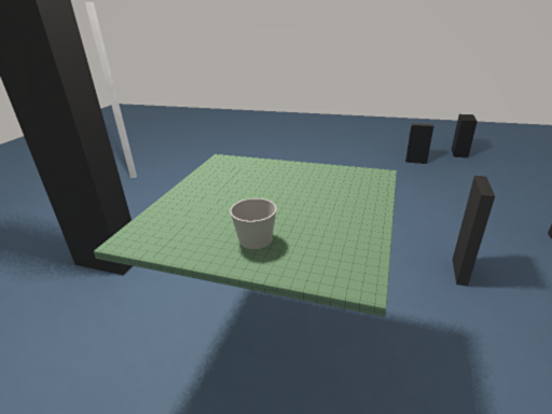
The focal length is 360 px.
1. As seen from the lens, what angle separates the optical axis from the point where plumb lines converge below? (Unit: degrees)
~60 degrees
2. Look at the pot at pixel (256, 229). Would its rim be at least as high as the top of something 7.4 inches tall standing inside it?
no
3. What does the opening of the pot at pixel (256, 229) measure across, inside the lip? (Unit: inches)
~5.1 inches
